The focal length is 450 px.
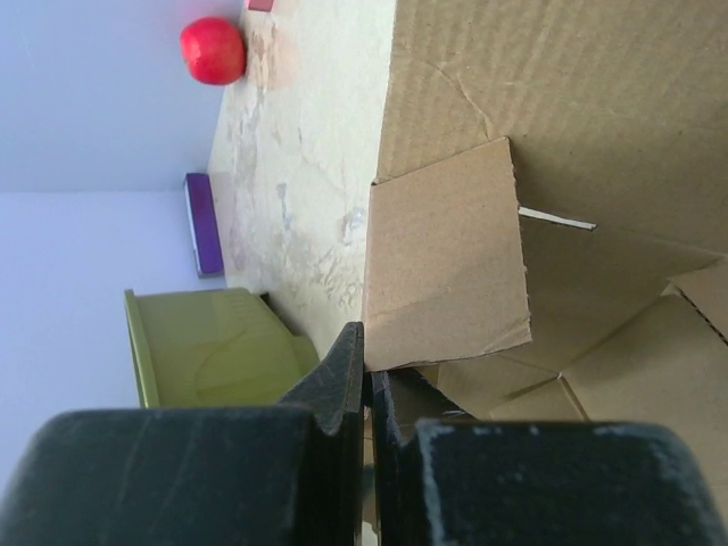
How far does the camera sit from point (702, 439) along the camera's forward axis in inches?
6.47

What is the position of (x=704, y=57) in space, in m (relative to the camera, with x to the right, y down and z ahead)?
(0.071, -0.047, 0.094)

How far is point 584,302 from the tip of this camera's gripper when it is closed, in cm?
9.3

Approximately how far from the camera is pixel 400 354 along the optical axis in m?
0.10

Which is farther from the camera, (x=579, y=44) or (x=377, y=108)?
(x=377, y=108)

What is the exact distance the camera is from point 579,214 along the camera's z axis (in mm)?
140

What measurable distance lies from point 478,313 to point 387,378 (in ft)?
0.08

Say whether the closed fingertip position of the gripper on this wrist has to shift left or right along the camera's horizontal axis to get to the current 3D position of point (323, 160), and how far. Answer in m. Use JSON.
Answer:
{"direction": "left", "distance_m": 0.044}

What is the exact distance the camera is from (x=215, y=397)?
1.317 ft

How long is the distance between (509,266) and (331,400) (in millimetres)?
50

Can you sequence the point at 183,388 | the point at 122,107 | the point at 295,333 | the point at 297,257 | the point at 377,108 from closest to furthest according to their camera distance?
the point at 377,108
the point at 183,388
the point at 297,257
the point at 295,333
the point at 122,107

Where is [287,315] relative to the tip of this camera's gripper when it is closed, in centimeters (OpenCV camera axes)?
(-10.3, 2.6, 39.7)

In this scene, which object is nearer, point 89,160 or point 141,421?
point 141,421

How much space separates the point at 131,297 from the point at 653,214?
50.2 centimetres

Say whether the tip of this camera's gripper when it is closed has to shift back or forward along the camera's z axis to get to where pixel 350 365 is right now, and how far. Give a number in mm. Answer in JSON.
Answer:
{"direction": "back", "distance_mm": 46}

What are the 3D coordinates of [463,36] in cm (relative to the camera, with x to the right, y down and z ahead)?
(1.9, -5.1, 9.4)

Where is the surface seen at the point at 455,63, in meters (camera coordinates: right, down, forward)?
(0.018, -0.048, 0.099)

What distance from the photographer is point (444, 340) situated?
0.334 feet

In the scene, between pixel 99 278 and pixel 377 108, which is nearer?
pixel 377 108

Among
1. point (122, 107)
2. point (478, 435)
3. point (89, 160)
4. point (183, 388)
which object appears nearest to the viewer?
point (478, 435)

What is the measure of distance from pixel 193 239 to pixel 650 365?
763 mm

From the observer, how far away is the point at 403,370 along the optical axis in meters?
0.10

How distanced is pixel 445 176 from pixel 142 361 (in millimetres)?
362

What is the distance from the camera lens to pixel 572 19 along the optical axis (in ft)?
0.29

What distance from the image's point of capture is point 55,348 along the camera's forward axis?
27.17 inches

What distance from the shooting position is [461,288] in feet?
0.34

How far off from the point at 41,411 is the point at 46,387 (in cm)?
3.5
